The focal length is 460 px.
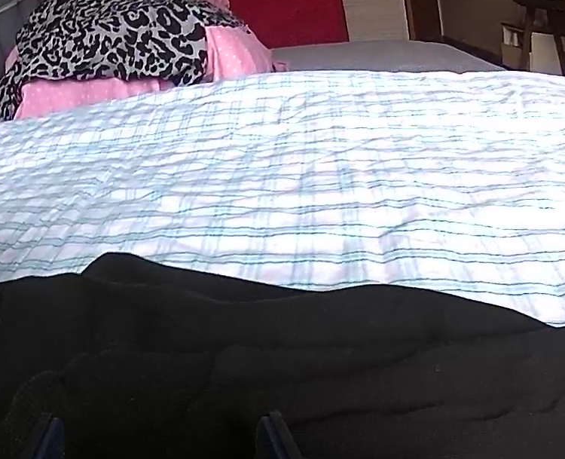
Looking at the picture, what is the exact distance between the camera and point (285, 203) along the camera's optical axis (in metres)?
0.377

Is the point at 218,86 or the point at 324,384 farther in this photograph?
the point at 218,86

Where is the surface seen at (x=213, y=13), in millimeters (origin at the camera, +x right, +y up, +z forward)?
(-153, 602, 1180)

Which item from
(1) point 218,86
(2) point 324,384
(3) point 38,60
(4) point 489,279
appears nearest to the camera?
(2) point 324,384

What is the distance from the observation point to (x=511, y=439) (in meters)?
0.140

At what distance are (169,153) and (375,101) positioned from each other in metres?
0.274

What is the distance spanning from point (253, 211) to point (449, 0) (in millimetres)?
5555

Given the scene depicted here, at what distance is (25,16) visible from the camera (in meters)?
1.693

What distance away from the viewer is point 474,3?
159.45 inches

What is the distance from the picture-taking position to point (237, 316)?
0.680 ft

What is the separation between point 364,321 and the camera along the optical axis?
0.202 metres

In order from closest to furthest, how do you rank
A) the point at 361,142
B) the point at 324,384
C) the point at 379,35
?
the point at 324,384 < the point at 361,142 < the point at 379,35

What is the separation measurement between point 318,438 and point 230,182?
1.017ft

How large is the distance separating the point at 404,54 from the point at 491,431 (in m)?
2.235

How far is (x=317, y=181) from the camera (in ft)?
1.340

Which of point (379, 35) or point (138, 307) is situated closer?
point (138, 307)

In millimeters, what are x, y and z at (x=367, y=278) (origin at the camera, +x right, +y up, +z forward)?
(52, -28, 276)

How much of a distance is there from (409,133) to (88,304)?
1.309 ft

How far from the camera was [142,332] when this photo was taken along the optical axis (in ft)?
0.662

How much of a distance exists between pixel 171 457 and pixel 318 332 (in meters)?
0.083

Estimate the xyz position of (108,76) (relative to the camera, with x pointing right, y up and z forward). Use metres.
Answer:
(-0.395, 0.382, 1.021)

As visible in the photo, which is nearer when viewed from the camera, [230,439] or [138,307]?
[230,439]

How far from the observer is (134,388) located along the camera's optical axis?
0.155 metres
